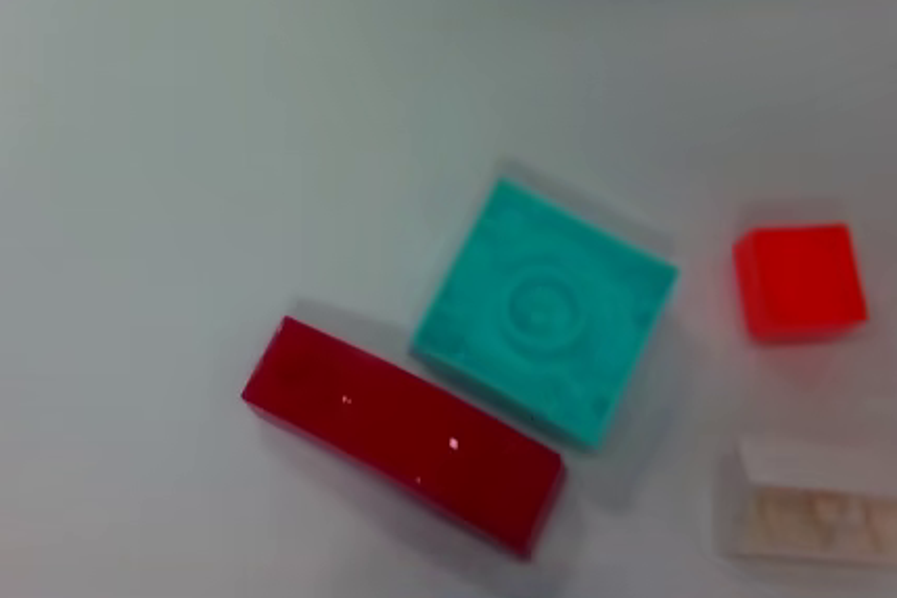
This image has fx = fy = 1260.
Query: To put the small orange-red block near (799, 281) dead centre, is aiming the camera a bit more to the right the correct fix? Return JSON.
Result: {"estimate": "yes"}
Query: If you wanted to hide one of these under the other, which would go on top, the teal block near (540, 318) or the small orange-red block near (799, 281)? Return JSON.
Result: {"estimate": "the teal block"}
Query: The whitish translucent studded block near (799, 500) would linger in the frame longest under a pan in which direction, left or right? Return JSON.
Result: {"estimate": "right"}
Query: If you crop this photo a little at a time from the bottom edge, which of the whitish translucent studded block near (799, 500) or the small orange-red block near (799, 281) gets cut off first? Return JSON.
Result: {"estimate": "the whitish translucent studded block"}
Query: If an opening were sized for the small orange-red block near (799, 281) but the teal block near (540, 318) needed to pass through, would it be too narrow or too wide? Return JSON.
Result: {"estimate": "too narrow"}
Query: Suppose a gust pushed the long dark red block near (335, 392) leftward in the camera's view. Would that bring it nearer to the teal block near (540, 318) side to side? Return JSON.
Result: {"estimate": "no"}
